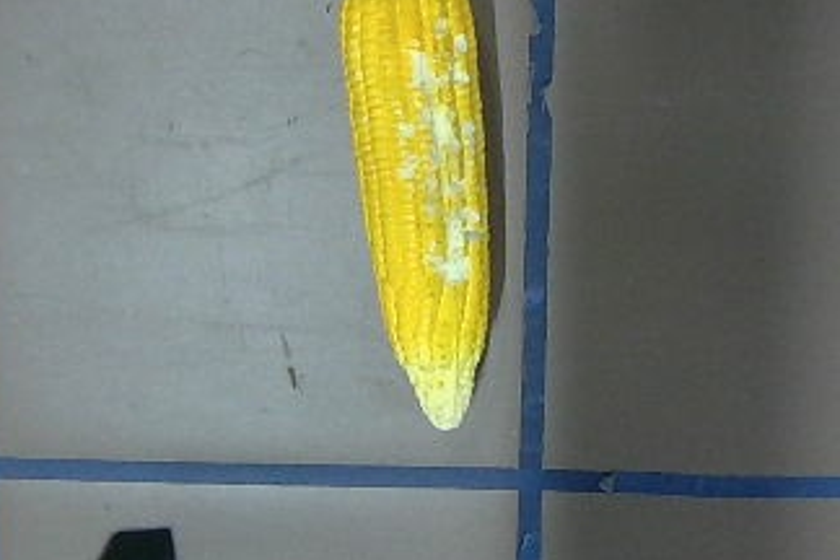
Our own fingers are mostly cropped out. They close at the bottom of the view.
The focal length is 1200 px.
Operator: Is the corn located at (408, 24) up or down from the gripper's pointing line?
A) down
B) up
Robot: B
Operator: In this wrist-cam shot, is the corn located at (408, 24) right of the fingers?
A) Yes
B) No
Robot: B
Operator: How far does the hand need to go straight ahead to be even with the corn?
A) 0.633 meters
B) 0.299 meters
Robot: B
